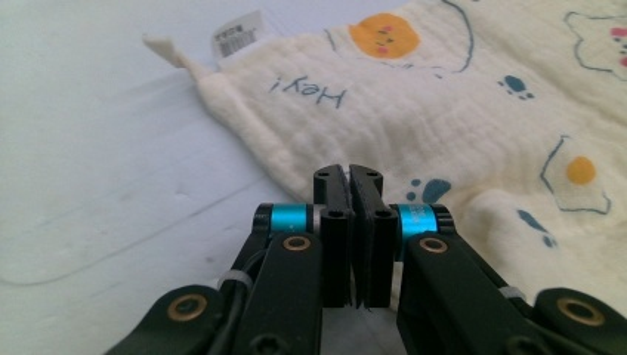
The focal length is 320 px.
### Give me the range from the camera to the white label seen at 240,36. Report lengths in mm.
165 millimetres

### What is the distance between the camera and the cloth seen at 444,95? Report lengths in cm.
14 centimetres

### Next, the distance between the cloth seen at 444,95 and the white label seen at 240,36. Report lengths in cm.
10 centimetres

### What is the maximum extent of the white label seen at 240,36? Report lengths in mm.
30 millimetres

